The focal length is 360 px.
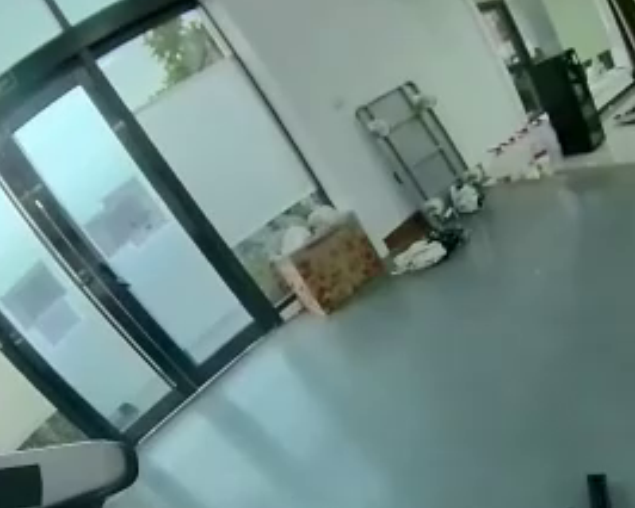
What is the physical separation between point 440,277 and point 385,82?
1.714 meters

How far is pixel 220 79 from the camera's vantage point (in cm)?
266.2

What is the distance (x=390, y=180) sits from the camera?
2.852 meters

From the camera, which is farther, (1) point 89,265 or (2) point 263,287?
(2) point 263,287

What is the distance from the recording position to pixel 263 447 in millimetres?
1525

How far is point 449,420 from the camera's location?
42.33 inches

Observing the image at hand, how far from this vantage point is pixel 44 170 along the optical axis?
7.201 ft

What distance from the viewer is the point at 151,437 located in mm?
2356

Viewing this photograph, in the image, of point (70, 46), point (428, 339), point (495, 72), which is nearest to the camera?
point (428, 339)

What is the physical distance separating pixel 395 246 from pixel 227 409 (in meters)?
1.730

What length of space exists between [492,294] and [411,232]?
52.49 inches

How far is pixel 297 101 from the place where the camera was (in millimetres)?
2601

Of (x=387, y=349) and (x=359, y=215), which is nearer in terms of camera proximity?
(x=387, y=349)

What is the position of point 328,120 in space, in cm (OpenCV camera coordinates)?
(7.1, -98.6, 268.2)

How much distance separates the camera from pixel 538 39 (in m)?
3.906

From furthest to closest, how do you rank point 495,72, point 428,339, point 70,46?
point 495,72, point 70,46, point 428,339

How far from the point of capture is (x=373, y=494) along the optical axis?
96.5cm

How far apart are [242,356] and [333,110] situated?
1967mm

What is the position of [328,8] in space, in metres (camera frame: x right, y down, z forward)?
(0.057, -1.906, 2.655)

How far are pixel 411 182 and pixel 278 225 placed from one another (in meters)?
1.081

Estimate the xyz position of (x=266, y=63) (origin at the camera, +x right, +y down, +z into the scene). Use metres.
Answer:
(-0.365, -1.352, 2.515)

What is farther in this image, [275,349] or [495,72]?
[495,72]

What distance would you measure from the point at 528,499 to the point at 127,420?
267.3 centimetres
